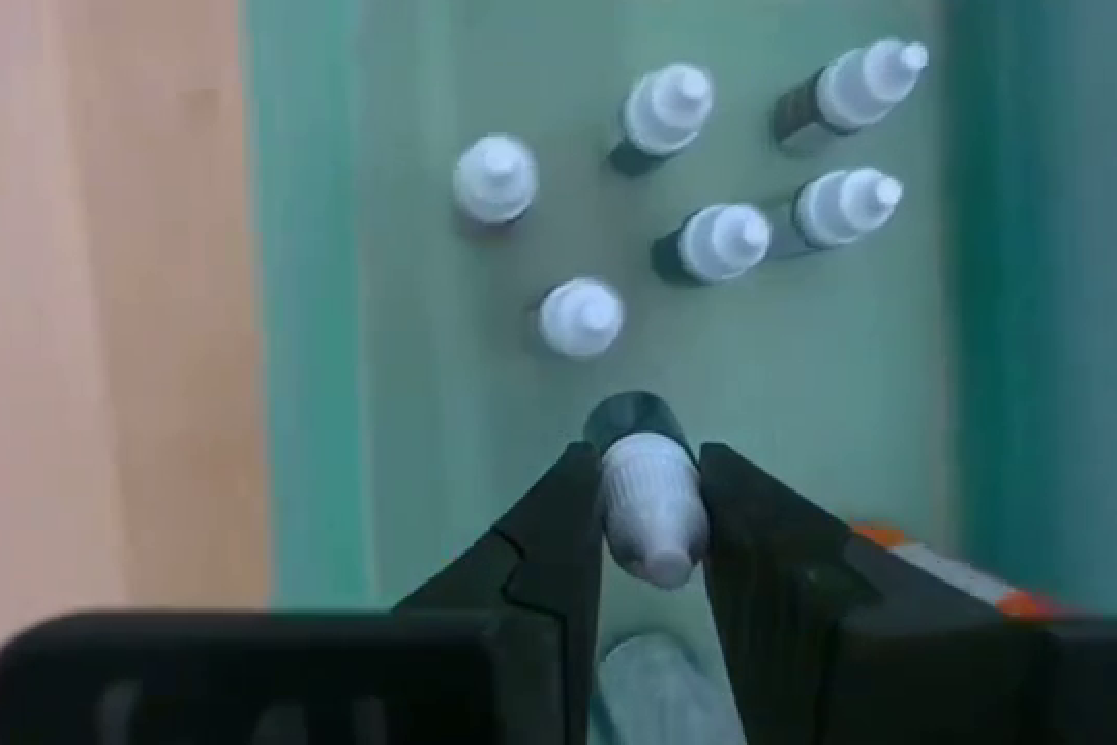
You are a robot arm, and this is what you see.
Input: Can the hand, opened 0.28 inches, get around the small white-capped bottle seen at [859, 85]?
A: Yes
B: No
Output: B: No
